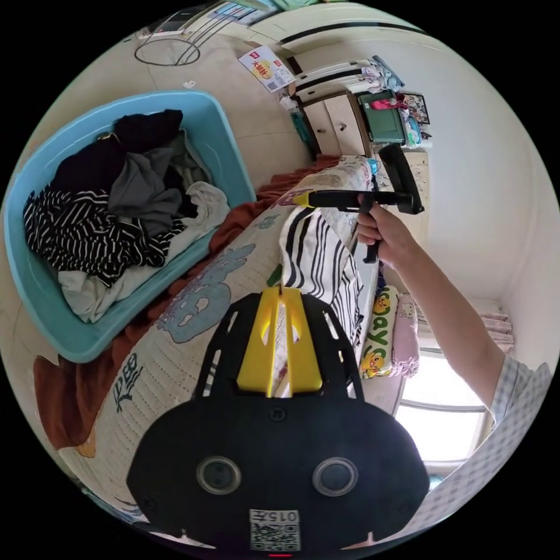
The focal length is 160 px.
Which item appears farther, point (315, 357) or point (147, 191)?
point (147, 191)

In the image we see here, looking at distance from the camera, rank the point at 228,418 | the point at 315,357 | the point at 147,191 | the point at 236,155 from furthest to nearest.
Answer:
the point at 236,155
the point at 147,191
the point at 315,357
the point at 228,418

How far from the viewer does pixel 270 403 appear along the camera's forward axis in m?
0.05

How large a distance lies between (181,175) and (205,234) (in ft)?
0.80

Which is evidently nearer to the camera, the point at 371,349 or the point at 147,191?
the point at 147,191

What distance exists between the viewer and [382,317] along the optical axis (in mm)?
1569

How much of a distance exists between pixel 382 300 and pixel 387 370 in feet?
2.58

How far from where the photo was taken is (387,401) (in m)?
1.47

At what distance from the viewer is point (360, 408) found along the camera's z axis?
0.150 ft

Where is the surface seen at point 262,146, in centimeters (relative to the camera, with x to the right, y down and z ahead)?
(-11.9, -84.7, 78.4)

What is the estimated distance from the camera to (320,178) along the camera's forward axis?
49.2cm

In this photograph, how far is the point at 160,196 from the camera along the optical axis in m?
0.31

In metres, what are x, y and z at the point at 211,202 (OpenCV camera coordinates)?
(-0.217, -0.252, 0.438)

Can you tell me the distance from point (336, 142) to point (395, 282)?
6.845ft

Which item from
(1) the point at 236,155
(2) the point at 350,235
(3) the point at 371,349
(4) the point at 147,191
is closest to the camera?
(4) the point at 147,191

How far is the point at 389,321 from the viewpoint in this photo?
1514mm

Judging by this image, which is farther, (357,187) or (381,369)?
(381,369)

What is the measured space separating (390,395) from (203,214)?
8.105 feet

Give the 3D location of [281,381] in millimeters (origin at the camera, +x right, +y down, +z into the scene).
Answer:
(-1, 146, 224)

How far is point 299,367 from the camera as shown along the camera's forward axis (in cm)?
6.8

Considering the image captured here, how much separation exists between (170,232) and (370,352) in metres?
1.79

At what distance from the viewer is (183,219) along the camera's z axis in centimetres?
38.9

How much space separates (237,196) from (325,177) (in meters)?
0.32
